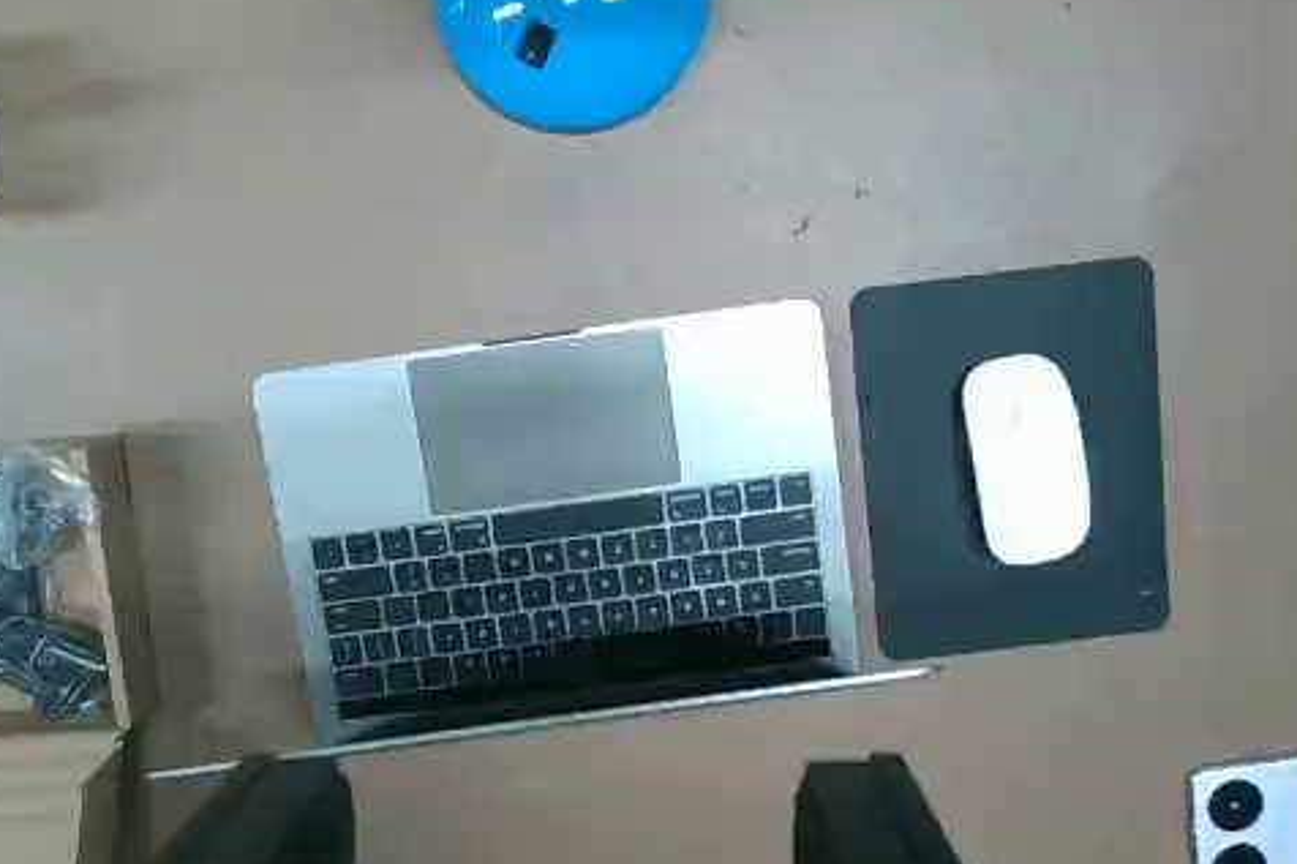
(1) Looking at this photo, what's the depth of the white mouse? Report lengths in millimeters.
Solution: About 550 millimetres from the camera.
(2) Looking at this photo, what's the depth of the brown table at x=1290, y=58? Report lengths in millimeters.
Solution: About 544 millimetres from the camera.
(3) Looking at this photo, what's the depth of the silver laptop? Report lengths in millimeters.
Solution: About 574 millimetres from the camera.
(4) Okay, and how long is the white mouse? Report lengths in millimeters.
Solution: Roughly 113 millimetres at its longest.
